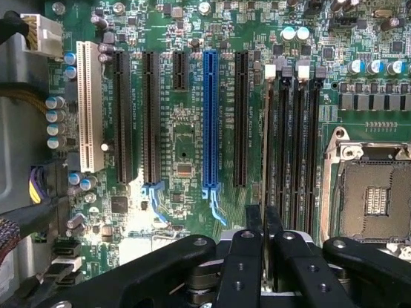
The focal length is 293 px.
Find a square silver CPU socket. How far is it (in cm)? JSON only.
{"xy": [379, 194], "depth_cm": 20.2}
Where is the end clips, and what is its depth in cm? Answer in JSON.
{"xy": [270, 70], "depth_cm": 18.0}
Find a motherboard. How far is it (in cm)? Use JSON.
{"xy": [186, 138], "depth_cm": 20.2}
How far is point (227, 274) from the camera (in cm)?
8.2
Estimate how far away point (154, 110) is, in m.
0.194
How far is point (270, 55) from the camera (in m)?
0.195
